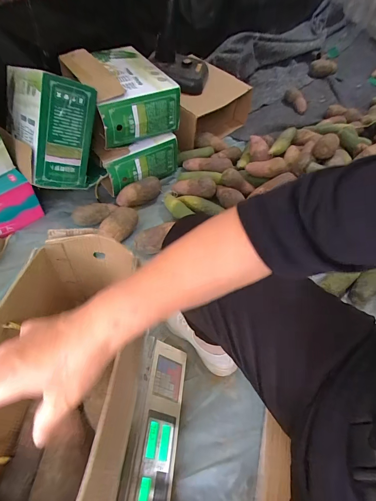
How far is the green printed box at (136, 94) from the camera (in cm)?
94.3
